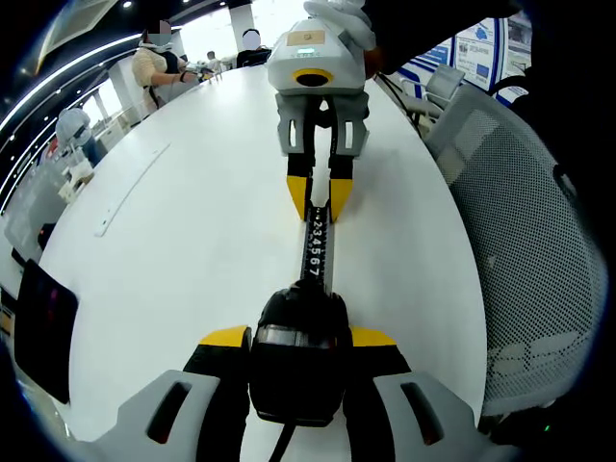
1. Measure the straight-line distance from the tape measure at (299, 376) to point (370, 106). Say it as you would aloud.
five hundred forty-four millimetres
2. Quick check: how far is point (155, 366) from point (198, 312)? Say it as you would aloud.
eighty-three millimetres
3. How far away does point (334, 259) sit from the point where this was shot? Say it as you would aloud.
one hundred ninety-four millimetres
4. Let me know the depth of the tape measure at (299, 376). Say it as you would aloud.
sixty-six millimetres
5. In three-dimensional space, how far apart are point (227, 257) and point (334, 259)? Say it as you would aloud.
one hundred nine millimetres
